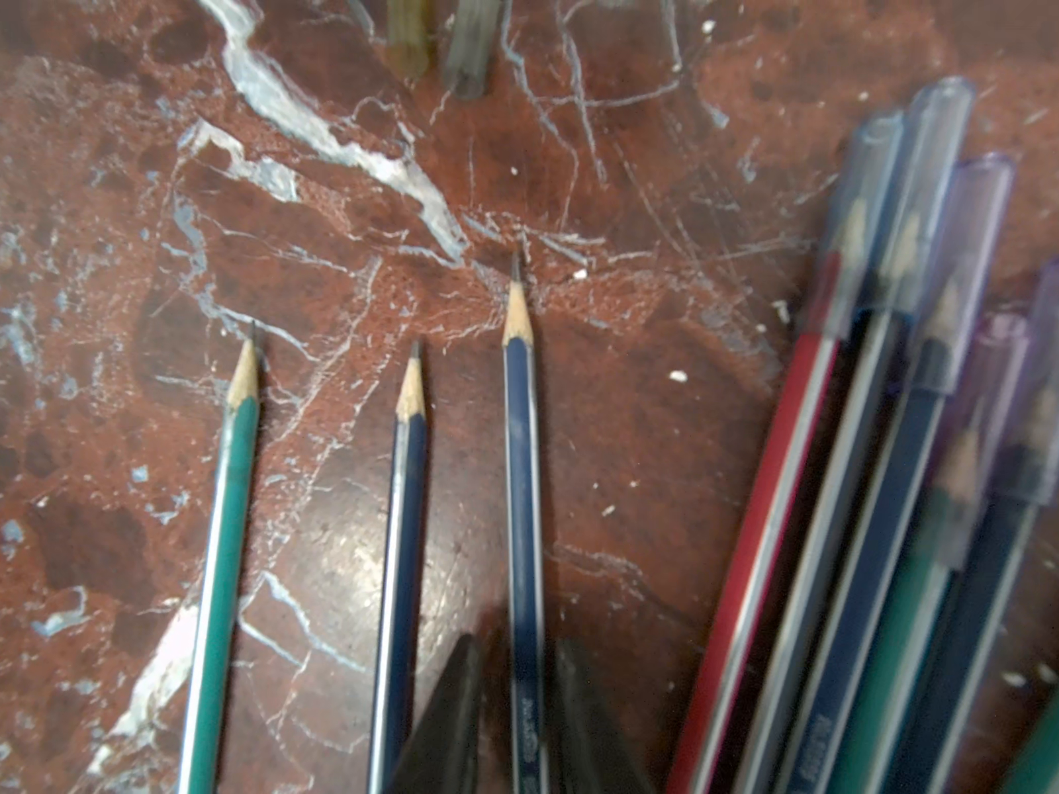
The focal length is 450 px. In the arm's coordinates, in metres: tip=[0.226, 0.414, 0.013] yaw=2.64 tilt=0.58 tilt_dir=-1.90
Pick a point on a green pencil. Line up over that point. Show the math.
Green pencil: pixel (217, 607)
Spot straight below the gripper: (520, 648)
Error right in the picture ≈ -0.068 m
Error up in the picture ≈ 0.007 m
Picture right, in the arm's axes = (cos(yaw), sin(yaw)) = (cos(2.64), sin(2.64)) = (-0.877, 0.481)
Picture up, in the arm's axes = (-sin(yaw), cos(yaw)) = (-0.481, -0.877)
Move = error right * picture right + error up * picture up = -0.068 * (-0.877, 0.481) + 0.007 * (-0.481, -0.877) = (0.056, -0.039) m
Goal = tip + move = (0.226, 0.414) + (0.056, -0.039) = (0.282, 0.375) m
Length of the move = sqrt(0.056^2 + (-0.039)^2) = 0.068 m
Lined up already (within 0.02 m)? 0.068 >= 0.02, so no
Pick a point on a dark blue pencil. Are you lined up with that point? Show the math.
Dark blue pencil: pixel (517, 335)
Spot straight below the gripper: (520, 648)
Error right in the picture ≈ 0.000 m
Error up in the picture ≈ 0.064 m
Picture right, in the arm's axes = (cos(yaw), sin(yaw)) = (cos(2.64), sin(2.64)) = (-0.877, 0.481)
Picture up, in the arm's axes = (-sin(yaw), cos(yaw)) = (-0.481, -0.877)
Move = error right * picture right + error up * picture up = 0.000 * (-0.877, 0.481) + 0.064 * (-0.481, -0.877) = (-0.031, -0.056) m
Goal = tip + move = (0.226, 0.414) + (-0.031, -0.056) = (0.195, 0.358) m
Length of the move = sqrt((-0.031)^2 + (-0.056)^2) = 0.064 m
Lined up (within 0.02 m)? 0.064 >= 0.02, so no
